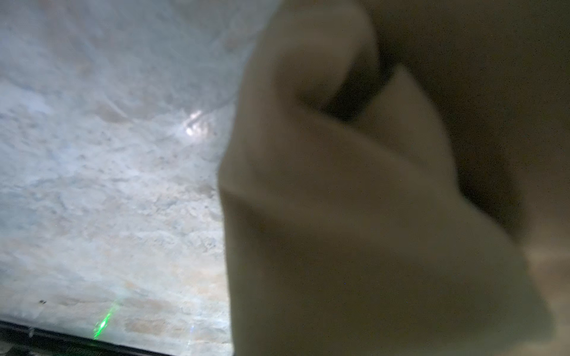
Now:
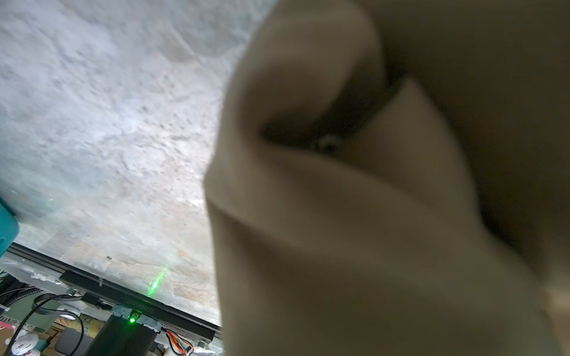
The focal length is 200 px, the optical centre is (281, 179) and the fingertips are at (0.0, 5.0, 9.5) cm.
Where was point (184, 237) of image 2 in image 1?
[132, 268]
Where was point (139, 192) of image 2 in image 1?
[79, 230]
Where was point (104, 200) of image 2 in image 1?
[37, 240]
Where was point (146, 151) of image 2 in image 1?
[86, 192]
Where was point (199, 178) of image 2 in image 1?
[141, 212]
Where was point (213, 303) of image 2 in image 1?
[170, 333]
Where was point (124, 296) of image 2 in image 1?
[62, 344]
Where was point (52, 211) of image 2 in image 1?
out of view
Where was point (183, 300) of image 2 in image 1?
[137, 335]
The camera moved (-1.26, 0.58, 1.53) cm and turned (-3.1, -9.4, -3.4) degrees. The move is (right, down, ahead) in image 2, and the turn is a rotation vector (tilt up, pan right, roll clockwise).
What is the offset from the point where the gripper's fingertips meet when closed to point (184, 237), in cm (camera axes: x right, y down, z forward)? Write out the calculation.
Same point in image 1: (132, 268)
Lens distortion: small
Corrected for the turn = (132, 268) rotated by (3.1, 9.4, 3.4) degrees = (176, 240)
Disparity in x = 176 − 184 = -8 px, too small to triangulate
Depth ≈ 11.5 cm
Right of the camera ≈ -5.6 cm
Down from the camera ≈ 3.1 cm
From the fingertips = (right, down, depth) − fingertips = (-5.6, 3.1, 11.5) − (0.0, 5.0, 9.5) = (-5.6, -1.9, 2.0) cm
Would closing now pinch that exact spot? no
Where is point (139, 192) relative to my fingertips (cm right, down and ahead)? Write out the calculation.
Same point in image 1: (79, 230)
Lens distortion: small, but non-square pixels can throw off triangulation
Depth ≈ 9.5 cm
Right of the camera = (x − centre x) × depth / focal length = (139 − 281) × 9.5 / 200 = -6.7 cm
Down from the camera = (y − centre y) × depth / focal length = (192 − 179) × 9.5 / 200 = 0.6 cm
From the fingertips = (right, down, depth) − fingertips = (-6.7, 0.6, 9.5) − (0.0, 5.0, 9.5) = (-6.7, -4.4, 0.0) cm
Would closing now pinch that exact spot? no
